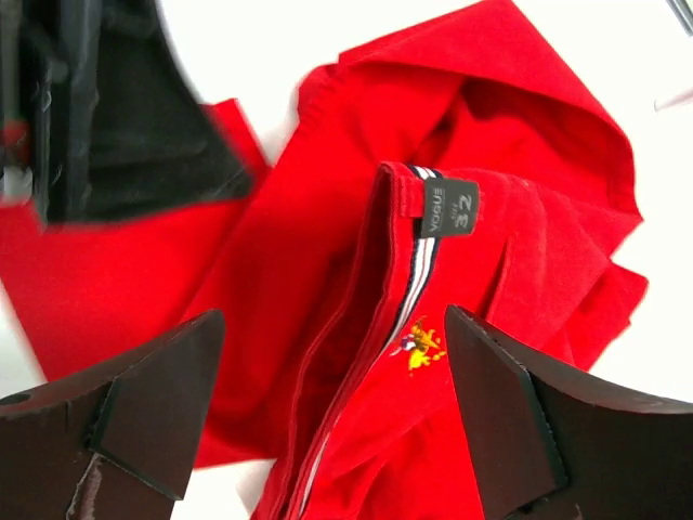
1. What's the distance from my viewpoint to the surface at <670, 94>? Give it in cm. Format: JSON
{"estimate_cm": 43}
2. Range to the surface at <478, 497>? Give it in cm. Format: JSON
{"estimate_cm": 29}
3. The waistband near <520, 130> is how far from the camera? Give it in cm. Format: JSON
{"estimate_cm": 30}
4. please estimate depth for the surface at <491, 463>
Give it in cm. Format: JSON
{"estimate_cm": 11}
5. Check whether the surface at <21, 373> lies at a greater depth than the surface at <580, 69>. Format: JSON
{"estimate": false}
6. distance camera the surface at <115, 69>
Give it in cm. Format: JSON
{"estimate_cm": 13}
